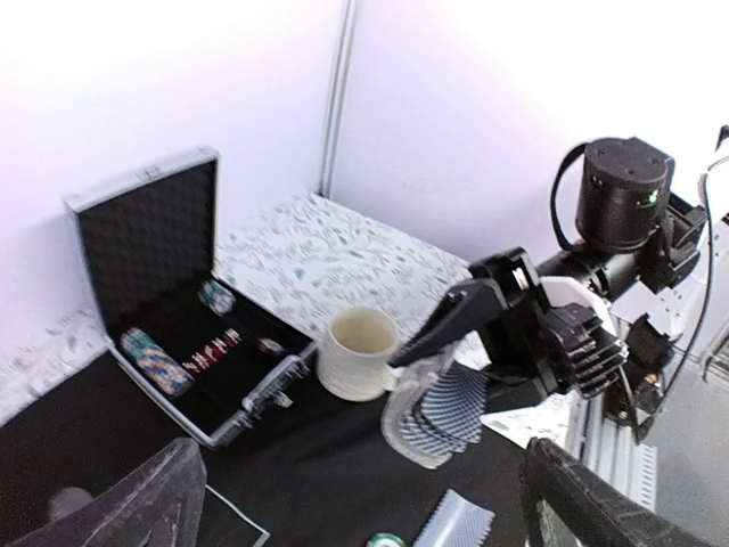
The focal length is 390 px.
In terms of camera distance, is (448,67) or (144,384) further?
(448,67)

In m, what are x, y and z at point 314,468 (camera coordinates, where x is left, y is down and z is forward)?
(0.050, 0.220, 0.385)

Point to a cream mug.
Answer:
[359,354]

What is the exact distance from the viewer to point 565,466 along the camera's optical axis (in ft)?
0.24

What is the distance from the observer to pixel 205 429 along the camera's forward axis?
0.38 m

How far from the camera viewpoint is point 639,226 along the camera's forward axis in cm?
20.2

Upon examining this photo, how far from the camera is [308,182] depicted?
0.94 meters

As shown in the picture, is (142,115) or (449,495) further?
(142,115)

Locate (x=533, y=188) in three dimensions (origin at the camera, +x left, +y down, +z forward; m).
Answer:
(-0.351, -0.162, 0.725)

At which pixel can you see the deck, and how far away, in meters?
(447, 414), 0.178 meters

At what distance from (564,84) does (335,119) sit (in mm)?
518

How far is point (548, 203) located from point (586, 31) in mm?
354

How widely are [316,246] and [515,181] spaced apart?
1.396 feet

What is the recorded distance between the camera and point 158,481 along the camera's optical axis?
2.76 inches

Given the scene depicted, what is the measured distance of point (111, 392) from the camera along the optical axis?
40.0 centimetres

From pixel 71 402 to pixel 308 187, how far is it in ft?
2.36

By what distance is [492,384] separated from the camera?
0.768 ft

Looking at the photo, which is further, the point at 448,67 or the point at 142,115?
the point at 448,67

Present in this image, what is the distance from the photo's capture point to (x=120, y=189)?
347 millimetres
